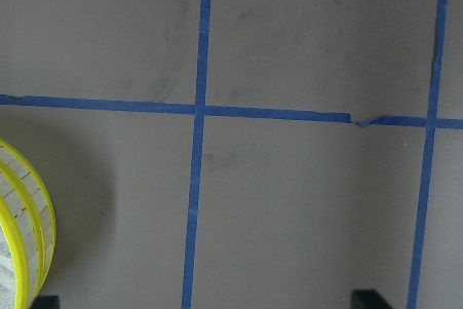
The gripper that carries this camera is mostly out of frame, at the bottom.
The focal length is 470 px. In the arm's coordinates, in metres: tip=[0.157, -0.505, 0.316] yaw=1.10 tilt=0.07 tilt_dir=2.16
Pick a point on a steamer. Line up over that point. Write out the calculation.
Steamer: at (31, 220)
Going straight down, the gripper lands at: (169, 175)
Error right in the image ≈ -0.118 m
Error up in the image ≈ -0.025 m
Image right, in the arm's axes = (cos(yaw), sin(yaw)) = (cos(1.10), sin(1.10)) = (0.454, 0.891)
Image up, in the arm's axes = (-sin(yaw), cos(yaw)) = (-0.891, 0.454)
Move = error right * image right + error up * image up = -0.118 * (0.454, 0.891) + (-0.025) * (-0.891, 0.454) = (-0.031, -0.116) m
Target = tip + move = (0.157, -0.505) + (-0.031, -0.116) = (0.126, -0.621) m
Length of the move = sqrt((-0.031)^2 + (-0.116)^2) = 0.120 m
Already lined up (within 0.02 m)? 0.120 >= 0.02, so no
